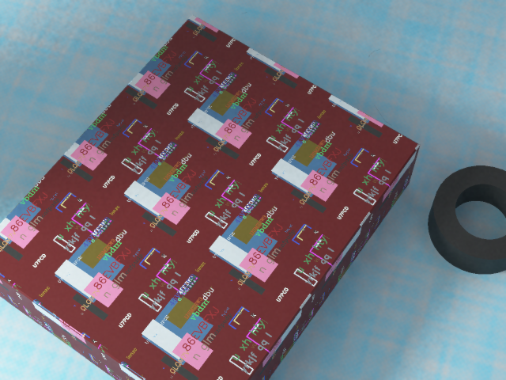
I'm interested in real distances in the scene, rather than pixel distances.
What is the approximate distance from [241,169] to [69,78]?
0.138m

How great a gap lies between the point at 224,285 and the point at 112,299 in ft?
0.172

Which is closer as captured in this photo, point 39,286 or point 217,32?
point 39,286

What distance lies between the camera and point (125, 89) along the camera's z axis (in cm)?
51.4

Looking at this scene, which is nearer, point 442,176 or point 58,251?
point 58,251

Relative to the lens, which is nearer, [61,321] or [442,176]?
[61,321]

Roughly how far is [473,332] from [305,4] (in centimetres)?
22.4

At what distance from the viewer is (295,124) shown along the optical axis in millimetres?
504

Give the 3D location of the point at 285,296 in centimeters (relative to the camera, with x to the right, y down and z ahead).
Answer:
(1.5, 5.0, 45.9)

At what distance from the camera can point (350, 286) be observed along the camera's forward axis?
1.666 feet

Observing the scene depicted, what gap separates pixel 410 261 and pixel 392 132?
6.9 centimetres

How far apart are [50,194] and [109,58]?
12.2cm

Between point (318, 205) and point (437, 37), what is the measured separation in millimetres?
161

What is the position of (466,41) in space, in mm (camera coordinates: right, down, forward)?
(126, -88, 581)

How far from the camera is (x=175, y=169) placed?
1.613 ft

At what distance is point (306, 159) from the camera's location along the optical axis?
0.494 m

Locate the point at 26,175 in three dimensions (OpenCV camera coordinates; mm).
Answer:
(-125, -8, 539)

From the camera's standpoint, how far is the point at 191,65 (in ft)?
1.711

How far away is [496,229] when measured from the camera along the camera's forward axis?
1.716ft

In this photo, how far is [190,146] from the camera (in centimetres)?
49.8

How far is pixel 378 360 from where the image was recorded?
1.604 feet
